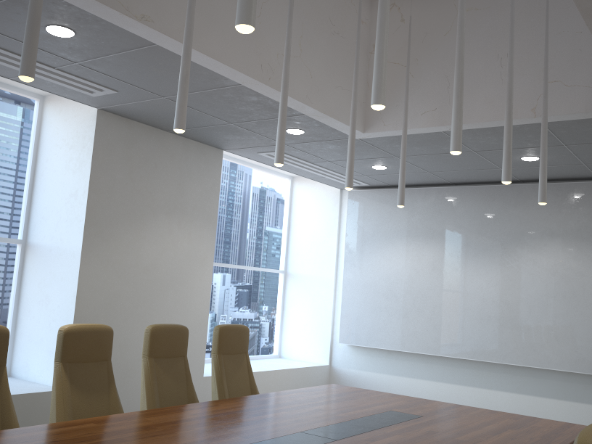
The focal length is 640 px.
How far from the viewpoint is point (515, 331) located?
28.5ft

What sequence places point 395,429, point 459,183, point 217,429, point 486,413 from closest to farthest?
point 217,429 → point 395,429 → point 486,413 → point 459,183

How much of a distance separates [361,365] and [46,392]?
5254mm

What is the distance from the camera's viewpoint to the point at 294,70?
591 cm

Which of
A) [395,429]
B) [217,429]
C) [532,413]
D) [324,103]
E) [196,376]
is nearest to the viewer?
[217,429]

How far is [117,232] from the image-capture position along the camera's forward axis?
699 cm

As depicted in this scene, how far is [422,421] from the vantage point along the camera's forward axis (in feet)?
15.0

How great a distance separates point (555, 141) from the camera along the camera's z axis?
678cm

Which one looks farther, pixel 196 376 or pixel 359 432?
pixel 196 376

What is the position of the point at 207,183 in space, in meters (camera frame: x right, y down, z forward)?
(-1.12, -0.48, 8.15)

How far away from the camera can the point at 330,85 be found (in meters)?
6.41

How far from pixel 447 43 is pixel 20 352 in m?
5.57

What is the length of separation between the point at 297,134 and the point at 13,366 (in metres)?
4.01

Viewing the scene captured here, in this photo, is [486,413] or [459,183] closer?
[486,413]

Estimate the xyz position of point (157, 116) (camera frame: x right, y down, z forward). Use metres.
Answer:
(-1.49, -1.14, 6.93)

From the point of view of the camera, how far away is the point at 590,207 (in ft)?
27.4

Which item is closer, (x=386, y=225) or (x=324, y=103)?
(x=324, y=103)

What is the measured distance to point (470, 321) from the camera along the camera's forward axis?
9.06 meters

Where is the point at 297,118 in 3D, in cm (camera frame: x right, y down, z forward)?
(1, -106, 661)

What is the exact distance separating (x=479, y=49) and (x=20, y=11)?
13.7 ft

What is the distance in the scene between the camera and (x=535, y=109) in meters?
5.93

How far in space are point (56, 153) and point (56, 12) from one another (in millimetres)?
2975

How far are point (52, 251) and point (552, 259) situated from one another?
6230 mm
